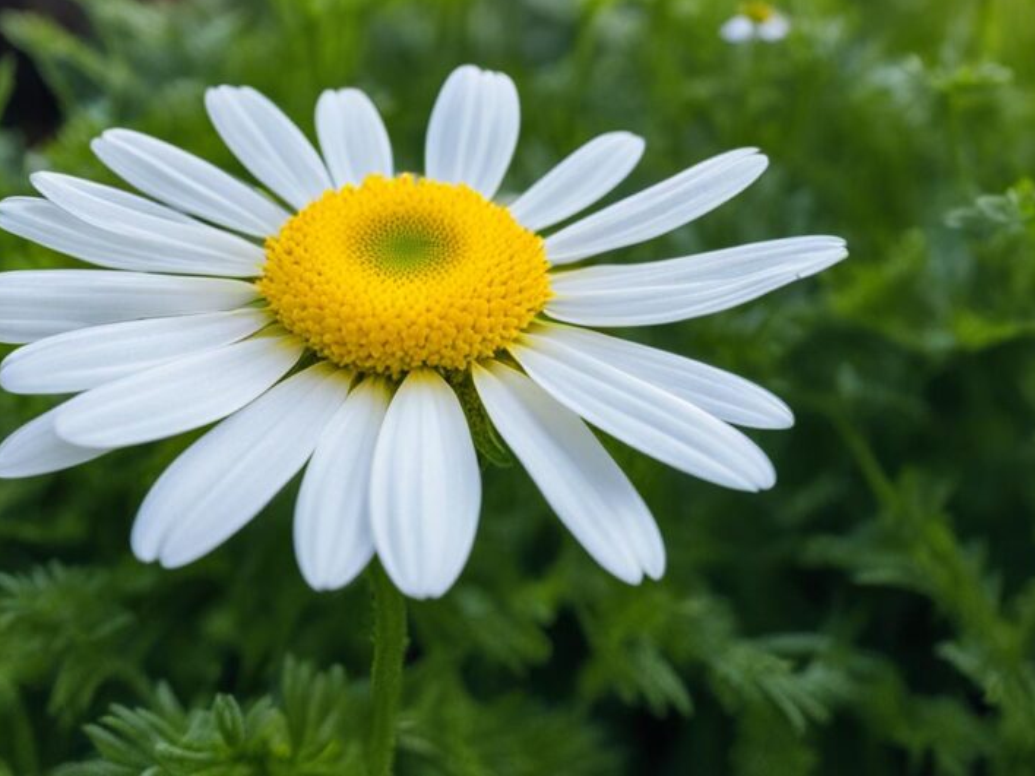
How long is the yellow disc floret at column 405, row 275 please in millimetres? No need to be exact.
15 mm
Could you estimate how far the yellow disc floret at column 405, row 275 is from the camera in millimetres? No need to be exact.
115 mm
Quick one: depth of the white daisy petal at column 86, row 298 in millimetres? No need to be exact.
114 mm
